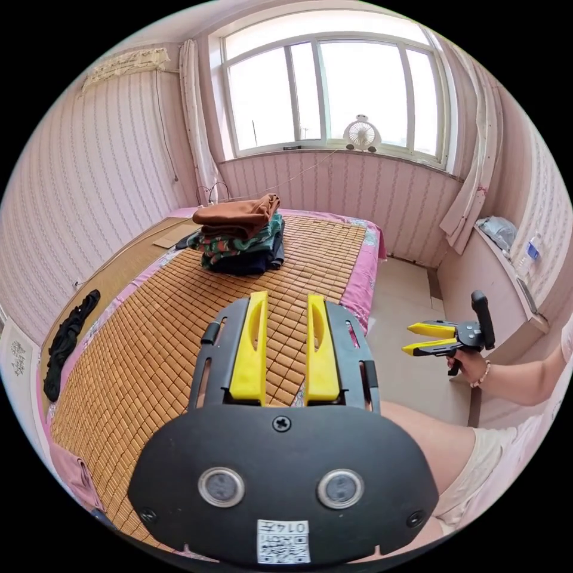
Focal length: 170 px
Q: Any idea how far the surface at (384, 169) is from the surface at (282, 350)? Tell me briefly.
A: Around 120.2 centimeters.
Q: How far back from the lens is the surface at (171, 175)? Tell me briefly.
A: It's about 111.0 centimeters away.
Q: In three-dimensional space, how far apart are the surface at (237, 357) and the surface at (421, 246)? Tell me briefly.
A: Around 145.4 centimeters.
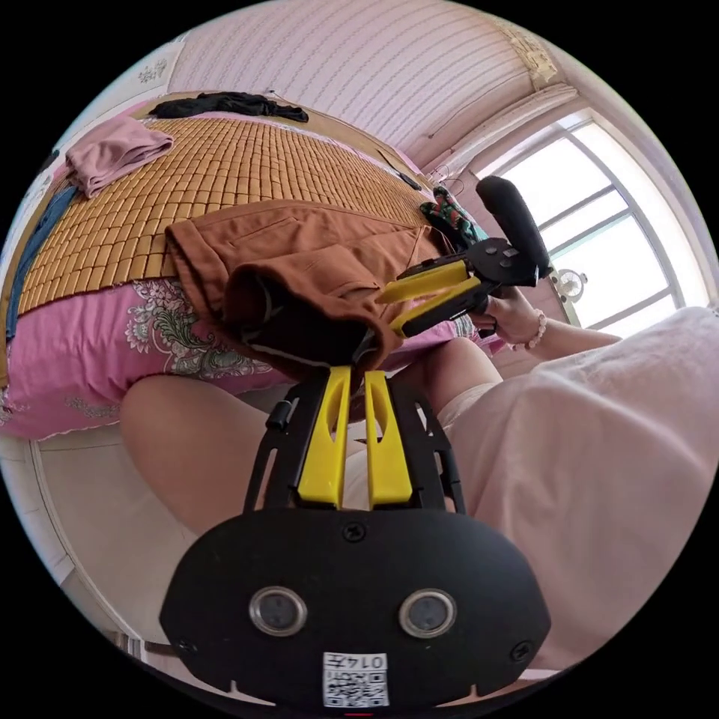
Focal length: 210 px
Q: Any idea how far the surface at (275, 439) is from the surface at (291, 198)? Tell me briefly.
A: Around 44.5 centimeters.
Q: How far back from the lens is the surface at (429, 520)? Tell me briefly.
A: It's about 4.7 centimeters away.
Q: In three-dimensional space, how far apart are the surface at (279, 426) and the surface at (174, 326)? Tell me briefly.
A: Around 20.2 centimeters.
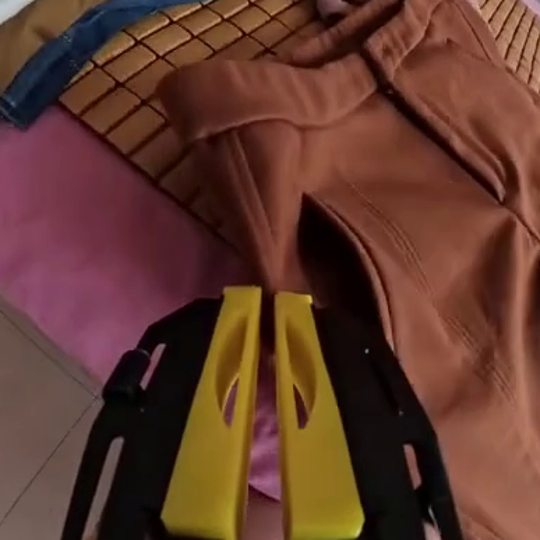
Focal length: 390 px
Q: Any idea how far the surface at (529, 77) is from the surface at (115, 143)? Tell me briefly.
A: Around 55.1 centimeters.
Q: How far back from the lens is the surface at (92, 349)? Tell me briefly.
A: It's about 20.7 centimeters away.
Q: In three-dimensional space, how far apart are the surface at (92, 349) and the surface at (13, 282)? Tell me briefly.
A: Around 6.4 centimeters.
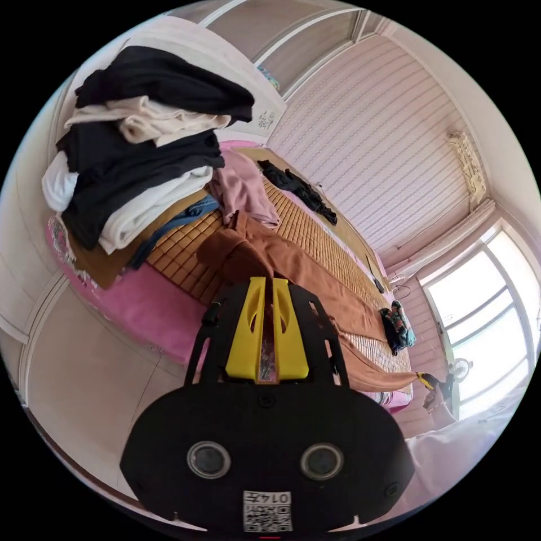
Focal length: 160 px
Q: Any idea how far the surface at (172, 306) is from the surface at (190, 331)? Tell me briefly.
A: Around 5.6 centimeters.
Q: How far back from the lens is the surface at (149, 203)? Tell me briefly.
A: It's about 17.0 centimeters away.
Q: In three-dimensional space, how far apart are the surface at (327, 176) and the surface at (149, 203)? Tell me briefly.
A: Around 190.4 centimeters.
